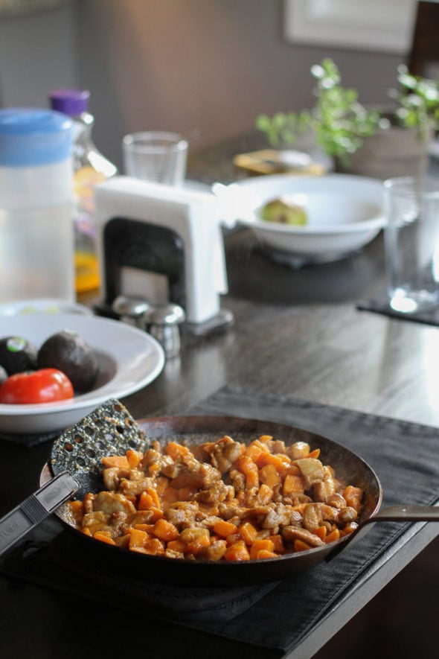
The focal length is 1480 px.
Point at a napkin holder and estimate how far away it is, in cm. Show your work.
Position in the image: (162, 249)
Edge pixels: (104, 183), (228, 325)
Apparent span = sqrt((228 - 104)^2 + (325 - 183)^2) = 189 px
Physical span ≈ 21.4 cm
Depth = focal length * physical span / apparent span = 1480 * 21.4 / 189 = 167.6 cm
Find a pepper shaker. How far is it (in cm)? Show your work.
Position in the image: (165, 326)
Edge pixels: (160, 306), (173, 356)
Apparent span = sqrt((173 - 160)^2 + (356 - 306)^2) = 52 px
Physical span ≈ 5.7 cm
Depth = focal length * physical span / apparent span = 1480 * 5.7 / 52 = 162.2 cm
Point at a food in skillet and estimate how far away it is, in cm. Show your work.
Position in the image: (220, 500)
Edge pixels: (71, 502), (361, 498)
Apparent span = sqrt((361 - 71)^2 + (502 - 498)^2) = 290 px
Physical span ≈ 24.7 cm
Depth = focal length * physical span / apparent span = 1480 * 24.7 / 290 = 126.1 cm
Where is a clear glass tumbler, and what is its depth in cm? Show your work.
Position in the image: (155, 156)
Edge pixels: (122, 148), (185, 164)
Apparent span = sqrt((185 - 122)^2 + (164 - 148)^2) = 65 px
Physical span ≈ 8.6 cm
Depth = focal length * physical span / apparent span = 1480 * 8.6 / 65 = 195.8 cm
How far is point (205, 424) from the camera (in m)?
1.358
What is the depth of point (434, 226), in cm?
173.0
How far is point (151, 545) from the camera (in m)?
1.210
